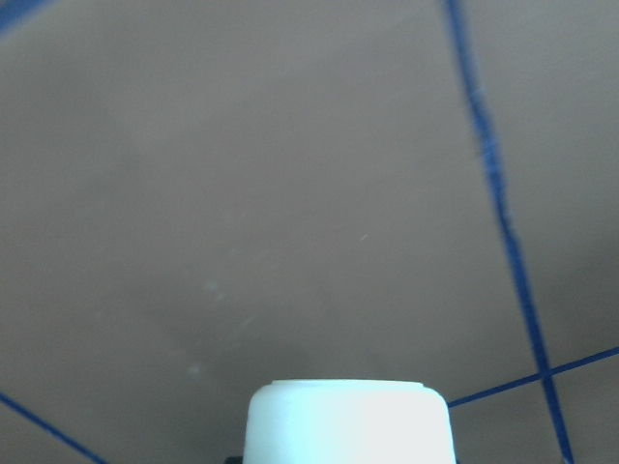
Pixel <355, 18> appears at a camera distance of 0.21 metres.
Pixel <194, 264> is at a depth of 0.29 metres.
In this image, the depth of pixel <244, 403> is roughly 0.38 metres.
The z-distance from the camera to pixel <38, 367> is 0.34 metres.
